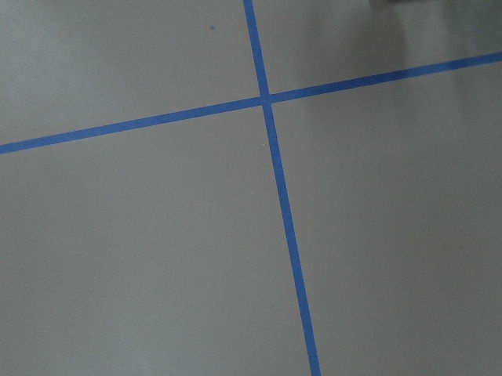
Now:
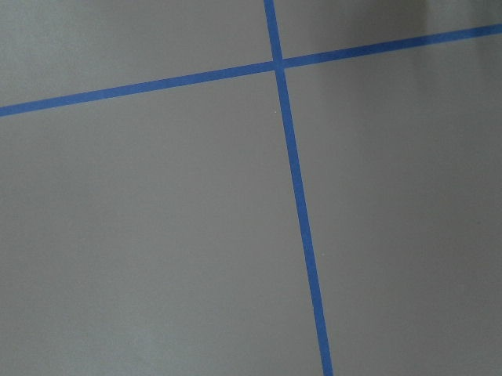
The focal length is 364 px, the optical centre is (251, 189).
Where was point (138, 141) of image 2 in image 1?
[133, 175]
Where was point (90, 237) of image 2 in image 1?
[88, 268]
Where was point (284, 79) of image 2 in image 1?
[271, 113]
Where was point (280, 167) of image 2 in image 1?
[269, 197]
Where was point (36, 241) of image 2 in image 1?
[37, 272]
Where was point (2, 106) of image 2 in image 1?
[5, 144]
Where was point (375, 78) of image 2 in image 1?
[357, 111]
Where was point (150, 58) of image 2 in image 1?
[144, 96]
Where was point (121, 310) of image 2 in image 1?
[119, 338]
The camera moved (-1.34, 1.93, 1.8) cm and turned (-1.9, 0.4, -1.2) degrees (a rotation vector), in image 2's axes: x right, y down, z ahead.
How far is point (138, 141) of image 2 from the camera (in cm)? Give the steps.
Same point in image 1: (133, 175)
Lens distortion: small
Corrected for the turn = (133, 175) rotated by (1.9, -0.4, 1.2) degrees = (130, 160)
Parallax in y = 160 − 141 = 19 px
Pixels from centre = 160 − 189 = -29 px
Depth = (focal length × move down − pixels from centre × move ahead) / parallax = (364 × 1.93 − (-29) × 1.8) / 19 = (702.52 − (-52.2)) / 19 = 754.72 / 19 = 39.7 cm
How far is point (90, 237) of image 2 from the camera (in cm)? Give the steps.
Same point in image 1: (88, 268)
Lens distortion: small
Corrected for the turn = (88, 268) rotated by (1.9, -0.4, 1.2) degrees = (85, 252)
Parallax in y = 252 − 237 = 15 px
Pixels from centre = 252 − 189 = 63 px
Depth = (focal length × move down − pixels from centre × move ahead) / parallax = (364 × 1.93 − 63 × 1.8) / 15 = (702.52 − 113.4) / 15 = 589.12 / 15 = 39.3 cm
